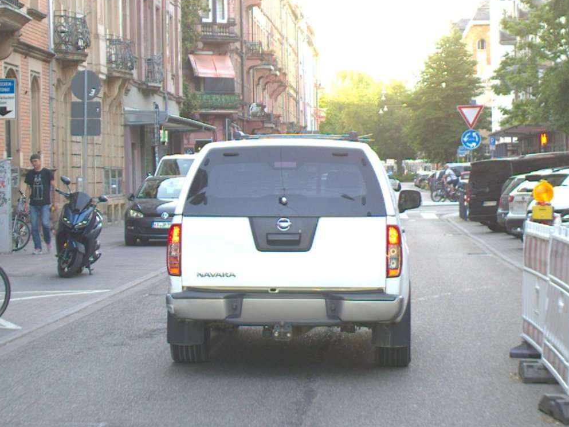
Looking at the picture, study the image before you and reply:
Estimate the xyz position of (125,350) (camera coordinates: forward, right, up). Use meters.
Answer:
(16.60, -1.35, -1.15)

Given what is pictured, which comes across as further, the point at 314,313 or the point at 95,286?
the point at 95,286

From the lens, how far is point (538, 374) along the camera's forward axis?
14.3m

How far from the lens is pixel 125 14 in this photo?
55674 mm

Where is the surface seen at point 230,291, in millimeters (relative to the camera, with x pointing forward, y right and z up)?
(14106, -387, -554)

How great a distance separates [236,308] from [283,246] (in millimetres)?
556

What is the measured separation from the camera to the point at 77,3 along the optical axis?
1831 inches

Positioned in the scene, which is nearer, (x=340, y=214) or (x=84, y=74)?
(x=340, y=214)

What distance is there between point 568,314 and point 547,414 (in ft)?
4.65

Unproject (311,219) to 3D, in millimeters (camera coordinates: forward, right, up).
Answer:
(14084, 193, -44)

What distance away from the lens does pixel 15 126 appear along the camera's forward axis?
38.7 meters

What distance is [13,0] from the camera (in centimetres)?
3453

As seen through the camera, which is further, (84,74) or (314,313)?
(84,74)

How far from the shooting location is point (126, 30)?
5555 cm

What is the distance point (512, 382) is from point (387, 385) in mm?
1027

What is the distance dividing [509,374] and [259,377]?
1.98 m

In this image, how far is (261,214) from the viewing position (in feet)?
46.3

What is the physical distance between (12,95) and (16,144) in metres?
3.22

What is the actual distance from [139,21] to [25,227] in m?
22.9

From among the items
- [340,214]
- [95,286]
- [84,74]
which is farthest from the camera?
[84,74]

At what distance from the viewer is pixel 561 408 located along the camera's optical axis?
12.3 meters

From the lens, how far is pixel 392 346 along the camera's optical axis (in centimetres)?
1469

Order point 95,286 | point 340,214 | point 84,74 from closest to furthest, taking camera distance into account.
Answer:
point 340,214, point 95,286, point 84,74
